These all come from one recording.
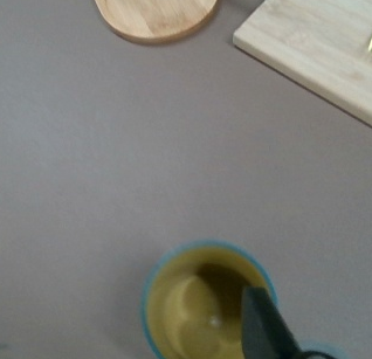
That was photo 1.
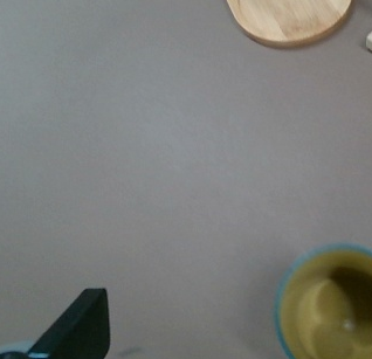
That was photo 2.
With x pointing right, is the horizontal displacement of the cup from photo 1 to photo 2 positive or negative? positive
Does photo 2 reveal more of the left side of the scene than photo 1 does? yes
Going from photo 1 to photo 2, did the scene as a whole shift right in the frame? yes
